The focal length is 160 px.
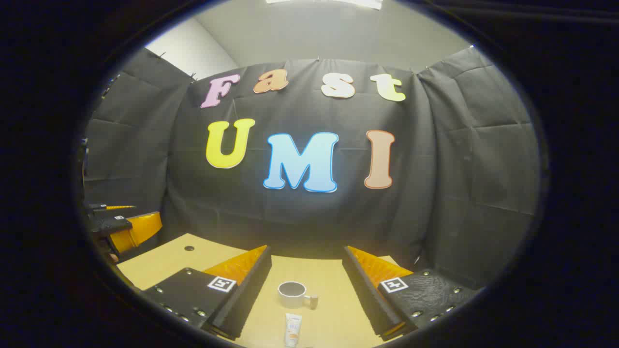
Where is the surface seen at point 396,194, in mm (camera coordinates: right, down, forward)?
(479, 104, 758)

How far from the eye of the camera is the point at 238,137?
2.635 ft

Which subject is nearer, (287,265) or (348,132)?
(287,265)

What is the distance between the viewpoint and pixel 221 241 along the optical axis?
29.77 inches

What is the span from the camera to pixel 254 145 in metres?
0.810

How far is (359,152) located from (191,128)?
40.08 inches

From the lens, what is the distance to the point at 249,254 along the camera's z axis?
0.113 m

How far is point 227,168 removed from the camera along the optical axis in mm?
786

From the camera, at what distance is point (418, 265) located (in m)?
0.618

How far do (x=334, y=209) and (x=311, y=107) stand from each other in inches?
25.52

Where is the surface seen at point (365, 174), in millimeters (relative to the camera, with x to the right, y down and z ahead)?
(284, -22, 756)

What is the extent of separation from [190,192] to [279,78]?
1011 mm

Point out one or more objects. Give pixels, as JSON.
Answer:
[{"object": "cup", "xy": [293, 294]}, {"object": "worktop", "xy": [333, 309]}, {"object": "toothpaste tube", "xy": [292, 329]}]

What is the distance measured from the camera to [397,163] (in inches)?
29.93

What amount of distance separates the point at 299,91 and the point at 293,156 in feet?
1.575

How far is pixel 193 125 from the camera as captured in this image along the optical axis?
0.719m

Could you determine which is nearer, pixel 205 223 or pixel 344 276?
pixel 344 276
